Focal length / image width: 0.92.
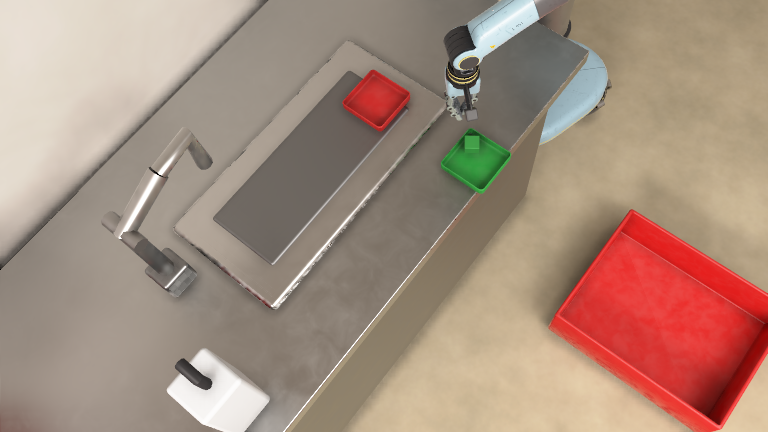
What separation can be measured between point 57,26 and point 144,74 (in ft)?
1.043

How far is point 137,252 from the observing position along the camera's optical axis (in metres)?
1.429

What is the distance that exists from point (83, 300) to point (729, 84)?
2499 millimetres

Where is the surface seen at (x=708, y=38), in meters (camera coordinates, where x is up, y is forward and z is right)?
(0.733, 2.926, 1.340)

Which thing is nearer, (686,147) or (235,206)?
(235,206)

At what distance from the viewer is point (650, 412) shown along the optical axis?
7.831 ft

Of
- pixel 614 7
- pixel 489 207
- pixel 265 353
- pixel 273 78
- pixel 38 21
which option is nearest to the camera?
pixel 38 21

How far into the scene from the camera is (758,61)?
2.867 meters

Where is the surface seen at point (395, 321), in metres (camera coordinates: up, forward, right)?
(-0.313, 2.102, 0.034)

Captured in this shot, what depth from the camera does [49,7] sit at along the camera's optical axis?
147.5cm

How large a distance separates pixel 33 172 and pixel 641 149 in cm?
213.0

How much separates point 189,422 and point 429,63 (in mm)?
1084

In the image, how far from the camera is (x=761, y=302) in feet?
7.774

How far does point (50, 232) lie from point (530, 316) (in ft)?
5.225

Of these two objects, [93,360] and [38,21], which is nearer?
[38,21]

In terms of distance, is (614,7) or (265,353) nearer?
(265,353)

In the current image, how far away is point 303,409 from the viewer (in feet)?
5.206

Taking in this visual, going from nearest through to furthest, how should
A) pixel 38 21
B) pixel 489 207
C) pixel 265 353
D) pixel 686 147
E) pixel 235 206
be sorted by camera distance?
pixel 38 21 → pixel 265 353 → pixel 235 206 → pixel 489 207 → pixel 686 147

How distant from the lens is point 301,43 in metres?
1.962

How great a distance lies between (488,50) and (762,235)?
1.771 meters

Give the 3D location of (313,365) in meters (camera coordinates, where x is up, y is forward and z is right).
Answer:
(-0.342, 1.619, -0.161)

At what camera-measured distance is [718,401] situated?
2365 mm

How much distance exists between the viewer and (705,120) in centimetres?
278.5
